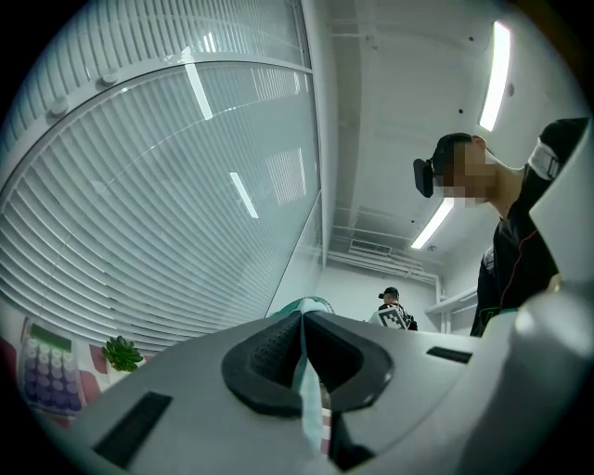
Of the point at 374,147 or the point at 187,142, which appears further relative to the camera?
the point at 374,147

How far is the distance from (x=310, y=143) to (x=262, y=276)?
3.361 feet

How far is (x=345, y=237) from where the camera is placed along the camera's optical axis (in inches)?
123.05

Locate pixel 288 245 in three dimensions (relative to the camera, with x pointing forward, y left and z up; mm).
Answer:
(961, 66, -42)

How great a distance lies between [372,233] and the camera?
274.8 centimetres

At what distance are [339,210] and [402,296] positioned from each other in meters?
2.370

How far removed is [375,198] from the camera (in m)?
2.253

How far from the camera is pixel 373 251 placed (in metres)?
2.749

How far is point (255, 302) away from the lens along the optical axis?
0.704 metres

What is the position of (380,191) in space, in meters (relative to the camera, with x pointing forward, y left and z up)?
(2.125, -1.399, 0.814)

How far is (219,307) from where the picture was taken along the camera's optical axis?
46.7 cm

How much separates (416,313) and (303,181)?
3.472m

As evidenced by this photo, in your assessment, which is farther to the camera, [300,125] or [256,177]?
[300,125]

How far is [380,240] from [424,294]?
1.731 m

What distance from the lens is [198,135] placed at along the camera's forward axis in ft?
0.873

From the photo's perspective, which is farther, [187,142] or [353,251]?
[353,251]

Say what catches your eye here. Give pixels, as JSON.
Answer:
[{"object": "pencil pouch", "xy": [305, 408]}]

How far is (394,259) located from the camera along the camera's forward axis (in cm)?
269.6
